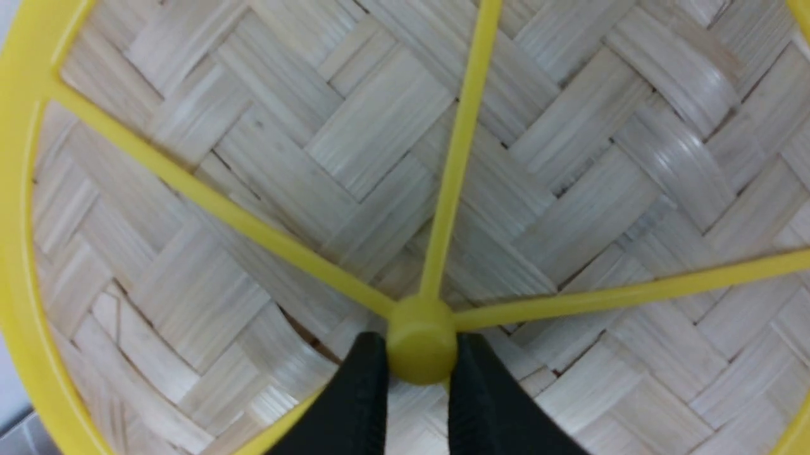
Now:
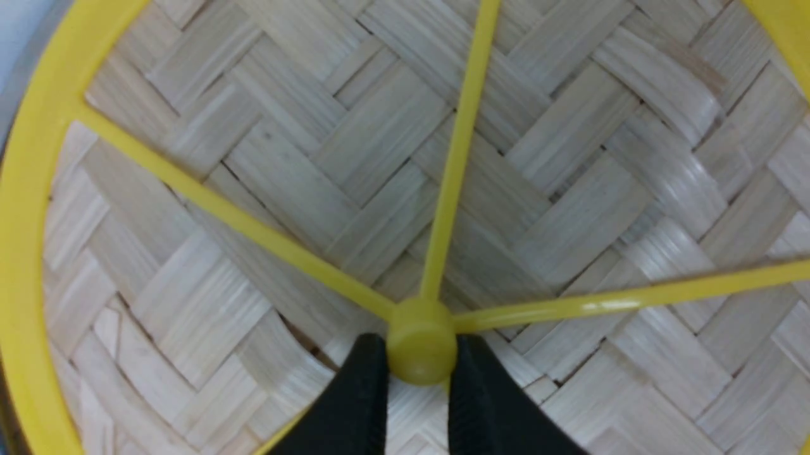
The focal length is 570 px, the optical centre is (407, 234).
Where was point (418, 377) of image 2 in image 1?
moved
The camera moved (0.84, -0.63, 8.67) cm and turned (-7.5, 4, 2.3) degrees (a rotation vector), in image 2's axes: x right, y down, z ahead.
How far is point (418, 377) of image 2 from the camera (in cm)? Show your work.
Match in image 1: it moved, so can't triangulate
Depth by eye ≈ 11.2 cm
